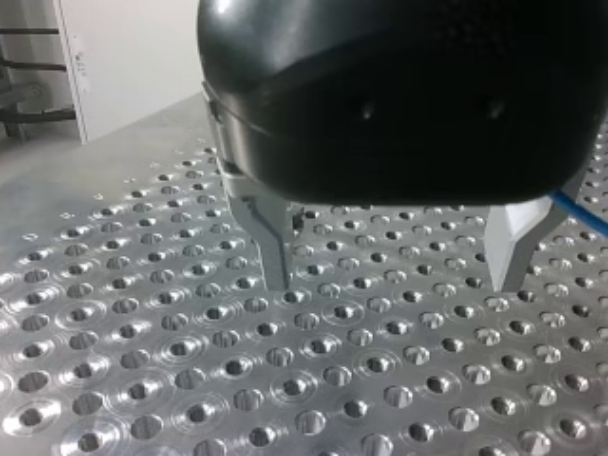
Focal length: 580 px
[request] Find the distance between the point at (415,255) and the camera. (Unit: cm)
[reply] Roughly 24.1 cm.
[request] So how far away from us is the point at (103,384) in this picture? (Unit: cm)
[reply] Close to 17.5 cm.
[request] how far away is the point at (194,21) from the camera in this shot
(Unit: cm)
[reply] About 142.5 cm.
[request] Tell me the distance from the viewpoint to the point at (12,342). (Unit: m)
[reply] Depth: 0.191 m.
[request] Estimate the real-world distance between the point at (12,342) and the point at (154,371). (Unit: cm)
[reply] About 4.8 cm.
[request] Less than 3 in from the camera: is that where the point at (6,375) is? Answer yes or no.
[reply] No.
